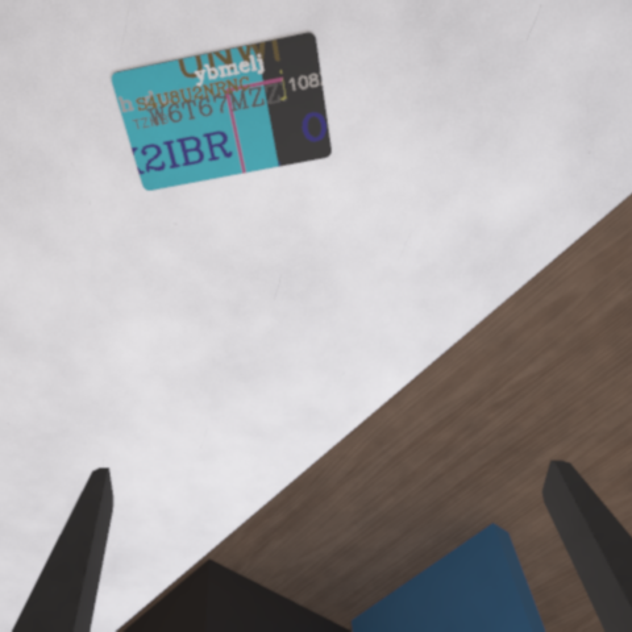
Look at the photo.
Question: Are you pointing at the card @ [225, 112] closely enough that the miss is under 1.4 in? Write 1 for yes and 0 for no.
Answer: 1

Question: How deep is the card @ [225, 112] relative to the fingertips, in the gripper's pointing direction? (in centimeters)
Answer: 22.2

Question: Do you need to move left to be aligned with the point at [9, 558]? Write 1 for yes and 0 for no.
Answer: 1

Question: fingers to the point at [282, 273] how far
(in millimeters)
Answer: 240

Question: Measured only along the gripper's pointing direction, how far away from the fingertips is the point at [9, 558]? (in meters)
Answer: 0.232

